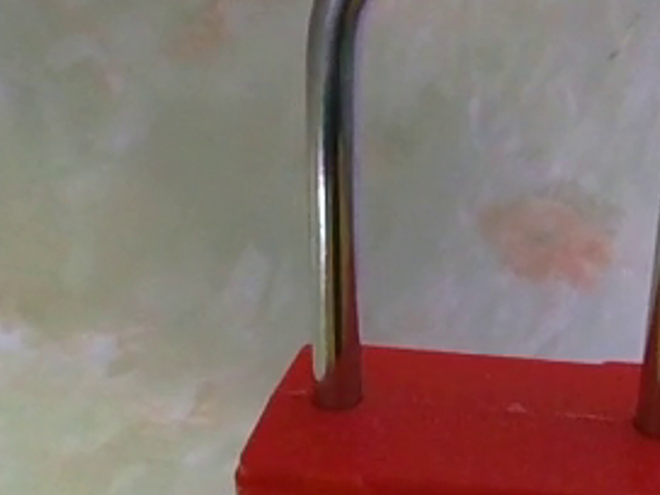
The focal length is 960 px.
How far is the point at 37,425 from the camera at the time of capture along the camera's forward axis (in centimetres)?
16.1

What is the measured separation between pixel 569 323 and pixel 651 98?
0.10m

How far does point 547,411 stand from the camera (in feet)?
0.26

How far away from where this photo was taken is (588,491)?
0.227 feet

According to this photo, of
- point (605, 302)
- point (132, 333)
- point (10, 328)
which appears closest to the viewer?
point (10, 328)

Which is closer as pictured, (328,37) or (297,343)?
(328,37)

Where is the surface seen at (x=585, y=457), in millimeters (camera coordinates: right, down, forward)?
(20, 16, 73)

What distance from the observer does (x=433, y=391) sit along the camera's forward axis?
8.2 centimetres

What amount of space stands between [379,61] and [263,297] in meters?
0.06

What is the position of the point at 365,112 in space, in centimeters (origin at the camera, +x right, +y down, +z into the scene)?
(0.8, -2.9, 20.6)

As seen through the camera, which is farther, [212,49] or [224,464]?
[224,464]

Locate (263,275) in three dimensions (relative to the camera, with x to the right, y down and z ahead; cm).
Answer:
(-1.3, 0.6, 19.7)

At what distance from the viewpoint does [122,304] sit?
0.17 meters

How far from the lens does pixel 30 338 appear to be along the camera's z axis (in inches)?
6.00

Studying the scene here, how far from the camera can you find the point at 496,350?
13.42 inches

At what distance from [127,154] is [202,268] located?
34 millimetres

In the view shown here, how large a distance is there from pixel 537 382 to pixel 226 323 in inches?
4.63

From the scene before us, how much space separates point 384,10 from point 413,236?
0.07m

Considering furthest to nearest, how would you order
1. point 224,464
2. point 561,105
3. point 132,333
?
point 561,105, point 224,464, point 132,333

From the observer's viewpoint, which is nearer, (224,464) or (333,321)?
(333,321)

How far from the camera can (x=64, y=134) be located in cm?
14.3

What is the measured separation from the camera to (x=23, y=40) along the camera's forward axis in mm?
131
